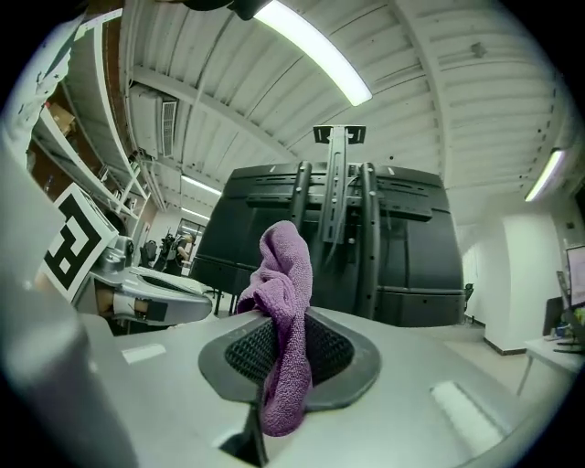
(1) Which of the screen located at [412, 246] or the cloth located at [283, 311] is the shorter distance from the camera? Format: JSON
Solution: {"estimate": "cloth"}
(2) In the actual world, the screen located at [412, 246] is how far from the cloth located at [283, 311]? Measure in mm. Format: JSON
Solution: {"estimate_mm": 520}
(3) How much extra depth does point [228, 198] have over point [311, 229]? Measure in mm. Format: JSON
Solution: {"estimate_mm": 217}
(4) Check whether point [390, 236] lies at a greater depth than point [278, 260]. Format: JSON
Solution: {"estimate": true}
